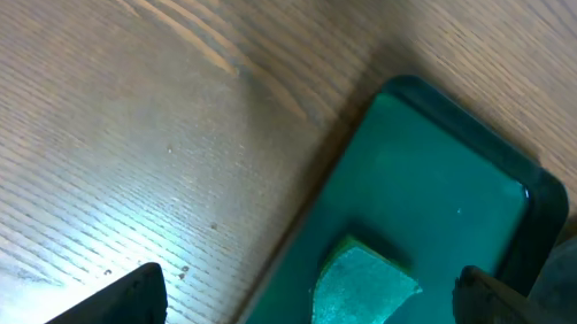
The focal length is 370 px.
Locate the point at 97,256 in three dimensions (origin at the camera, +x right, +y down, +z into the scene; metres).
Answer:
(-0.129, 0.064, 0.261)

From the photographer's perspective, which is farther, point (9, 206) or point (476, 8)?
point (476, 8)

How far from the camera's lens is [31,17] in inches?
10.00

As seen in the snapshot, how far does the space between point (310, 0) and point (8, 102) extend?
0.222 metres

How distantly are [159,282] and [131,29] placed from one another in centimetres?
22.3

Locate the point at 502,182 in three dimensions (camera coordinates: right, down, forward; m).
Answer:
(0.188, 0.018, 0.316)

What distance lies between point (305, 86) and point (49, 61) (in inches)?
6.92

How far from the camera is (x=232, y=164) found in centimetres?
27.8

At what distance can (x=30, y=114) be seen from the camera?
254mm

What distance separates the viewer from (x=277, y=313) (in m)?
0.281

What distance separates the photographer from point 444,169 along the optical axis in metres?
0.305

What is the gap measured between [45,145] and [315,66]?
0.644 ft

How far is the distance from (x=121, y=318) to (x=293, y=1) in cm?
26.4

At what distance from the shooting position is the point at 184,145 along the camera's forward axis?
0.892 ft

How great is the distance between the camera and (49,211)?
0.840 feet

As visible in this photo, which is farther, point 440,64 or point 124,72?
point 440,64

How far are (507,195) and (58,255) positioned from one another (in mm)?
352

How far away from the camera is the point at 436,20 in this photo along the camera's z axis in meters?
0.309

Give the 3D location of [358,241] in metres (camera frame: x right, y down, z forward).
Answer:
(0.050, 0.057, 0.265)

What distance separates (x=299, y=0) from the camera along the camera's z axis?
287mm
